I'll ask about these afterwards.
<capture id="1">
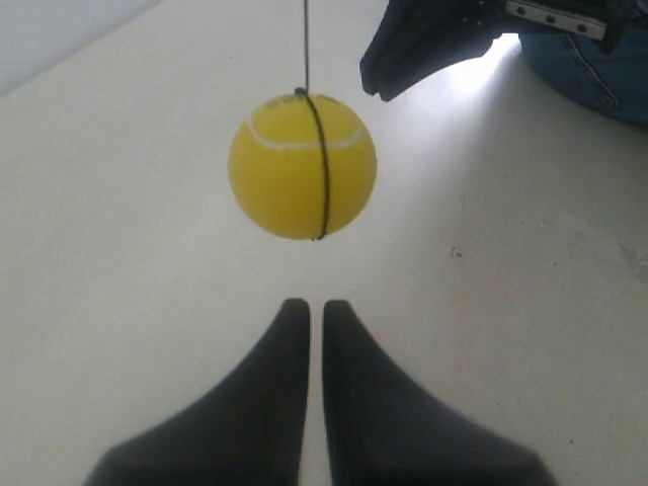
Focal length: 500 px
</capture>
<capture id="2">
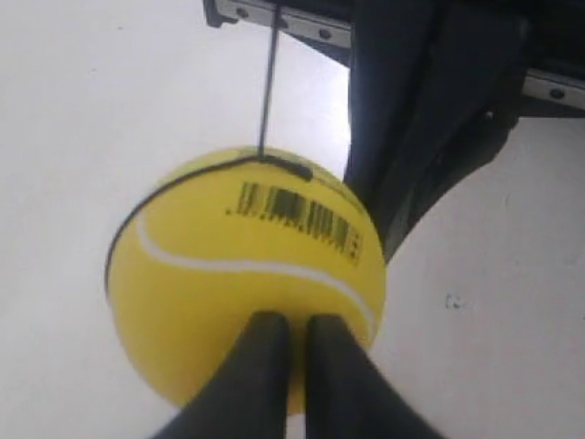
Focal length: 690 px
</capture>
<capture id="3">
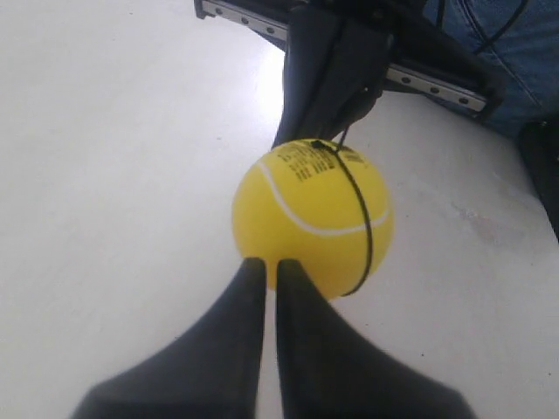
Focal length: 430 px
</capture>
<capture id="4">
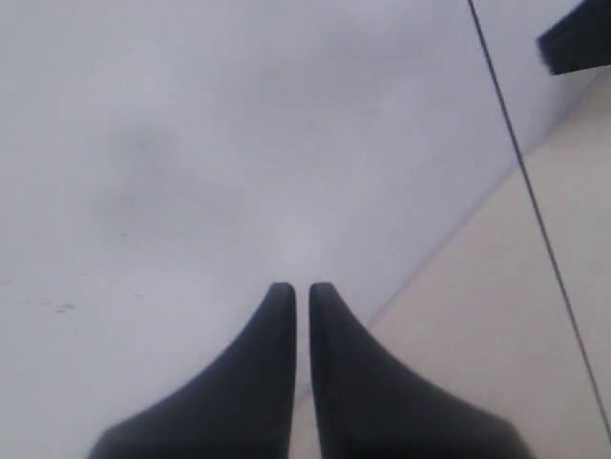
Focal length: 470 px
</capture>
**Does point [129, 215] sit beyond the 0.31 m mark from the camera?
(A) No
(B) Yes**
B

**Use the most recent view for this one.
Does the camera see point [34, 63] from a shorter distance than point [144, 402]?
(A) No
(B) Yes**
B

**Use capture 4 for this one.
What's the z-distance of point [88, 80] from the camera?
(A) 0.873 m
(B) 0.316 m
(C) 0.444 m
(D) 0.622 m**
C

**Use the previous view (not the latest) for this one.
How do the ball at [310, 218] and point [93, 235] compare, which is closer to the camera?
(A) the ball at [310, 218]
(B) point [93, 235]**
A

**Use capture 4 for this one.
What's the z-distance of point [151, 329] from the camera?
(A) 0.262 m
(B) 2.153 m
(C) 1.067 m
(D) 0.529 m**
D

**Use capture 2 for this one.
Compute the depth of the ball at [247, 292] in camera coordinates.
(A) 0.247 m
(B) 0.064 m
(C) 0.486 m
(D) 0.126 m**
D

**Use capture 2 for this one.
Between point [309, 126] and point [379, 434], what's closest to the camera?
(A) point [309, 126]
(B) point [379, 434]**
B

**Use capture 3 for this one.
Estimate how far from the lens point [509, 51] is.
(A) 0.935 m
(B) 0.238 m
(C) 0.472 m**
C

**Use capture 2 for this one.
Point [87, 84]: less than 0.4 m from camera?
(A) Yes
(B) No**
B

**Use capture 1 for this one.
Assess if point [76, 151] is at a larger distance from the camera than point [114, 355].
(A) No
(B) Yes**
B

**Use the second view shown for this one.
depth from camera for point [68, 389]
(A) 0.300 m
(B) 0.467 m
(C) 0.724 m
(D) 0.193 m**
A

